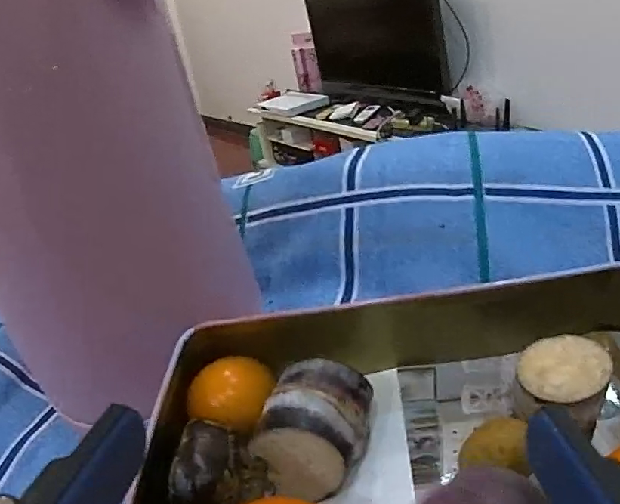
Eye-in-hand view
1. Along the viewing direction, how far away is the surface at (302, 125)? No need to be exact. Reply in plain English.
From the viewpoint of this photo, the surface at (302, 125) is 202 cm away.
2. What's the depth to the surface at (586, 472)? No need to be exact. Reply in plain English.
The surface at (586, 472) has a depth from the camera of 7 cm.
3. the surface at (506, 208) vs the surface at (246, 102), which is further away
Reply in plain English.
Checking the surface at (506, 208) against the surface at (246, 102), the farther from the camera turns out to be the surface at (246, 102).
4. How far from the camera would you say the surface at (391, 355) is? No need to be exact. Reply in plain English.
The range from the camera to the surface at (391, 355) is 20 cm.
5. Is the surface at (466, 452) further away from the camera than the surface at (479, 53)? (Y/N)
N
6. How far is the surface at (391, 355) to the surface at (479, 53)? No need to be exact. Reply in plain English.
The distance of the surface at (391, 355) from the surface at (479, 53) is about 162 cm.
